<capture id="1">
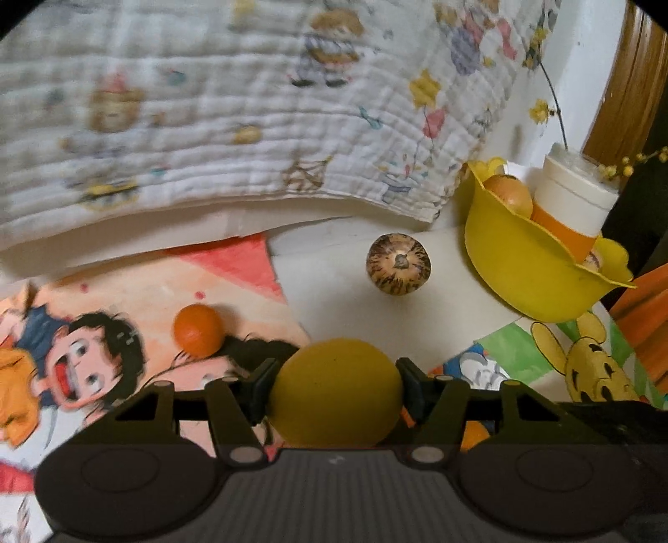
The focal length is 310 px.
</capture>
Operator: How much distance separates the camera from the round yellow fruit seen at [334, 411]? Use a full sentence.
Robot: The depth of the round yellow fruit seen at [334, 411] is 4 in.
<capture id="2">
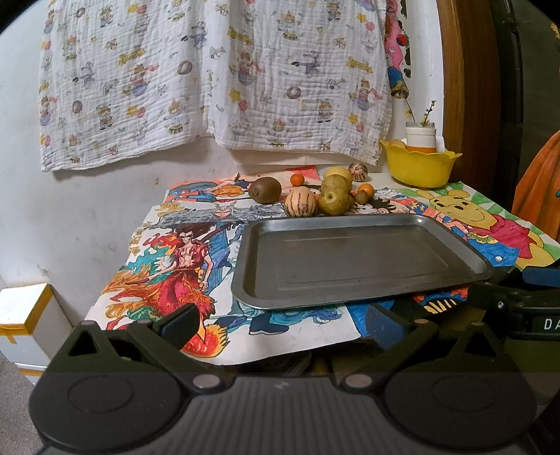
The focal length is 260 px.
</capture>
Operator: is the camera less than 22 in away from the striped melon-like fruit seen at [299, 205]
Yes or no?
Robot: yes
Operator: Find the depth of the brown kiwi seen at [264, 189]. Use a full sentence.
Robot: In camera coordinates, the brown kiwi seen at [264, 189] has a depth of 19 in.
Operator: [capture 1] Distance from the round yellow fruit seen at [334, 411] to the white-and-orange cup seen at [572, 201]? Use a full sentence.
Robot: The segment joining the white-and-orange cup seen at [572, 201] and the round yellow fruit seen at [334, 411] has a length of 10 in.
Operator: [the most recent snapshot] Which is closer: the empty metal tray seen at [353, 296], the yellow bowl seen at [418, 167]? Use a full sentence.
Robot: Of the empty metal tray seen at [353, 296] and the yellow bowl seen at [418, 167], the lower depth value goes to the empty metal tray.
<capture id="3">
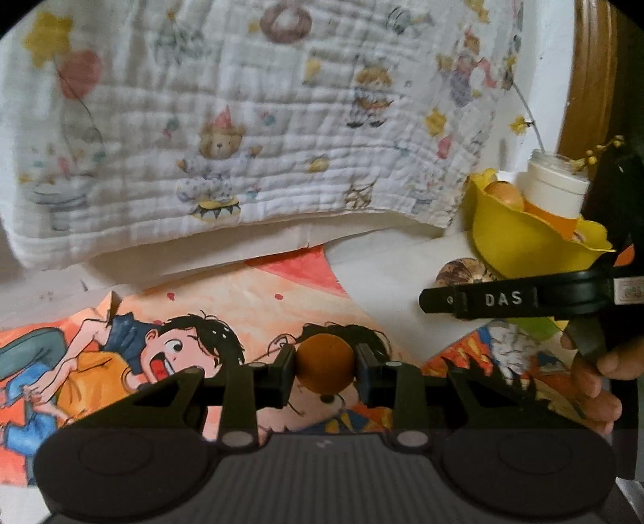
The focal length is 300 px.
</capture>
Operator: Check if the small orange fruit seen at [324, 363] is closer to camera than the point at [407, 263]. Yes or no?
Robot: yes
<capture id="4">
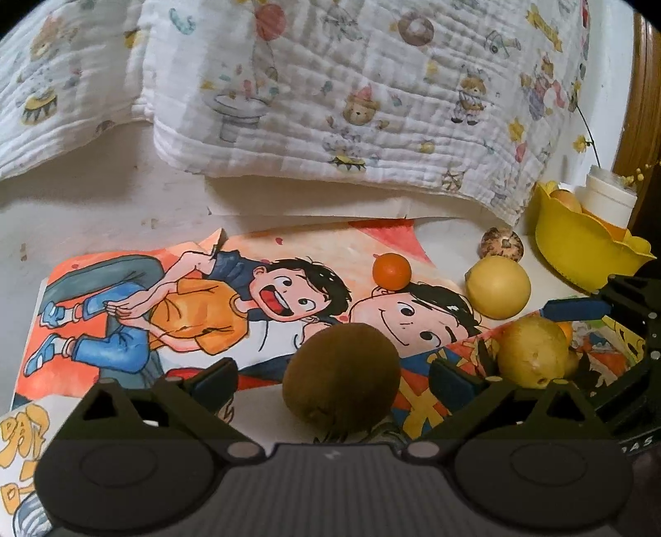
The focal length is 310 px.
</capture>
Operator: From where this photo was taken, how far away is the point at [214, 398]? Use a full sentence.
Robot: In camera coordinates, the point at [214, 398] has a depth of 4 in.
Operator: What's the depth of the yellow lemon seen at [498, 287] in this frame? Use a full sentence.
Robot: The distance from the camera to the yellow lemon seen at [498, 287] is 9 in.
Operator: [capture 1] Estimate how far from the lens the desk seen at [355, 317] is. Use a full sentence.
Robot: The desk seen at [355, 317] is at a depth of 9 in.
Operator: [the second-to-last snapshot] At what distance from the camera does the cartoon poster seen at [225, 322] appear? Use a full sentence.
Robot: Looking through the camera, the cartoon poster seen at [225, 322] is about 9 in away.
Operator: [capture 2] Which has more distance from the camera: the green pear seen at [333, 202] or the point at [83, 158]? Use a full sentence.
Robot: Comparing the point at [83, 158] with the green pear seen at [333, 202], the object at greater depth is the point at [83, 158].
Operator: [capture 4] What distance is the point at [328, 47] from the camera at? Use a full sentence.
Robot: Looking through the camera, the point at [328, 47] is about 6 in away.
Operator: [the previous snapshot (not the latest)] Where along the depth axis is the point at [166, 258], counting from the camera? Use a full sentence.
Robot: The point at [166, 258] has a depth from the camera of 8 in.
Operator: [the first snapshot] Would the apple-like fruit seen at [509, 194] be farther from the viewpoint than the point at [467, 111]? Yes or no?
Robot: yes
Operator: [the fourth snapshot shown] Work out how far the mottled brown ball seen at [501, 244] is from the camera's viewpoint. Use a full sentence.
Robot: The camera depth at the mottled brown ball seen at [501, 244] is 12 in.
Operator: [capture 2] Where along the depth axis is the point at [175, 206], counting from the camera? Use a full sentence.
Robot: Along the camera's viewing axis, the point at [175, 206] is 18 in out.
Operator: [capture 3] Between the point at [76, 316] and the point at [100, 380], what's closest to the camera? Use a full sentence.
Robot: Of the point at [76, 316] and the point at [100, 380], the camera is closer to the point at [100, 380].
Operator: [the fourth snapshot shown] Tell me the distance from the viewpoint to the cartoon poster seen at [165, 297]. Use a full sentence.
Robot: The distance from the camera to the cartoon poster seen at [165, 297] is 8 in.
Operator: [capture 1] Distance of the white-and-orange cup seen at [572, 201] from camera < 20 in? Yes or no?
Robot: yes
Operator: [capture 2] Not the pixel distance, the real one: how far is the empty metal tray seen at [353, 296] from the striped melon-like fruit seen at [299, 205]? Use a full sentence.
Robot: The actual distance between the empty metal tray seen at [353, 296] and the striped melon-like fruit seen at [299, 205] is close to 8 in.
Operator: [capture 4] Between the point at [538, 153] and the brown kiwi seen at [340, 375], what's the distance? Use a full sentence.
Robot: From the point at [538, 153] to the brown kiwi seen at [340, 375] it is 14 in.
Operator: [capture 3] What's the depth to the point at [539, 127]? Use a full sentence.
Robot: The camera depth at the point at [539, 127] is 14 in.
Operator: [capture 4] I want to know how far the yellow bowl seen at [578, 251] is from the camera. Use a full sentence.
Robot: The z-distance from the camera to the yellow bowl seen at [578, 251] is 11 in.
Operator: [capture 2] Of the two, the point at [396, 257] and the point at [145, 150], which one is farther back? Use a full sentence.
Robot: Comparing the point at [396, 257] with the point at [145, 150], the object at greater depth is the point at [145, 150].
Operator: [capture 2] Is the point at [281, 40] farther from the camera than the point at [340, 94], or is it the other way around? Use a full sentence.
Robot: Comparing the point at [340, 94] and the point at [281, 40], the more distant object is the point at [340, 94].
